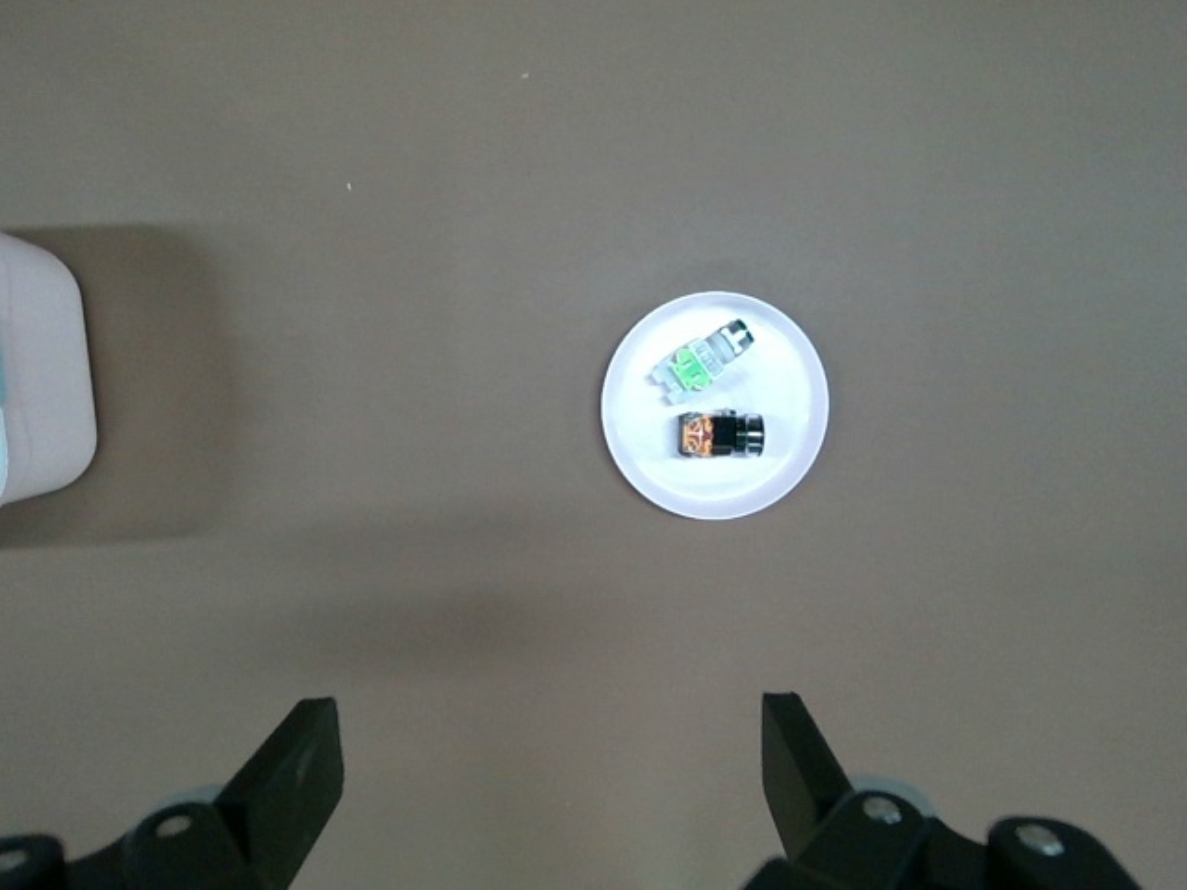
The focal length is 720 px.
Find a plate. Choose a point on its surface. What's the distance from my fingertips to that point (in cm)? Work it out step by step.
Where the fingertips would meet: at (550, 709), depth ≈ 16.4 cm
Plate: at (776, 381), depth ≈ 59.4 cm
Ahead = object depth − fingertip depth = 59.4 − 16.4 = 43.0 cm
Right of the fingertips ≈ 15.8 cm
Down from the fingertips ≈ -11.5 cm
Straight-line distance = √(ahead² + right² + down²) = √(43.0² + 15.8² + (-11.5)²) = 47.2 cm
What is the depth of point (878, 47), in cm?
57.8
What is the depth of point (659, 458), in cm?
59.9
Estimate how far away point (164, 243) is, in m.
0.58
